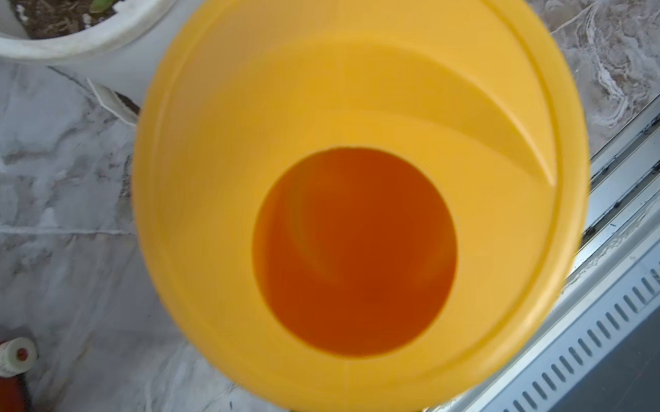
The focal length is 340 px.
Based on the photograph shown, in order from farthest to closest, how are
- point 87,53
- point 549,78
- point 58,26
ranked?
point 58,26
point 87,53
point 549,78

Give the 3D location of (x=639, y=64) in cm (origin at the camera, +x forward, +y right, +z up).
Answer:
(29.2, 29.0, 12.4)

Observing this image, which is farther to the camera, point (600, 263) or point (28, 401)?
point (28, 401)

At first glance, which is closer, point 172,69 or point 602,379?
point 172,69

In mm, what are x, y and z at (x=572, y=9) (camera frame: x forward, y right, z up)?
(299, 229, 173)

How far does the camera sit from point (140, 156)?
6.5cm

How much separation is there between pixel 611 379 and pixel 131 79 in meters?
0.445

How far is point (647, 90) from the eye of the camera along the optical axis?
29.0 cm

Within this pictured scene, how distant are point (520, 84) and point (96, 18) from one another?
0.273 meters

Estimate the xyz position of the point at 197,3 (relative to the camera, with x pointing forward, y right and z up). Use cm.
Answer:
(21.5, -8.0, 11.7)

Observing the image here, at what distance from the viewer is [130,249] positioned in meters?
0.321

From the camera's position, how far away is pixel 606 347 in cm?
28.4

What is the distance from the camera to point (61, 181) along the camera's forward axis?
0.329 meters

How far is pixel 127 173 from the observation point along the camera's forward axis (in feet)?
1.066

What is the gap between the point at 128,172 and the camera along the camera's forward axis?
32.5cm

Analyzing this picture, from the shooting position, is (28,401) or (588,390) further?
(28,401)

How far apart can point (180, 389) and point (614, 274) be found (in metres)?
0.398

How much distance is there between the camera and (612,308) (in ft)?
0.935

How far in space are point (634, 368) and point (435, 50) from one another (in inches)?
14.75

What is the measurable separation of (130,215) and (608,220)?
432 millimetres

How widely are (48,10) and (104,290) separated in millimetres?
209

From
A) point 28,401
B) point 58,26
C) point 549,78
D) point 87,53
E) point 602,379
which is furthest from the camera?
point 28,401

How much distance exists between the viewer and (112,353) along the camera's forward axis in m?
0.319
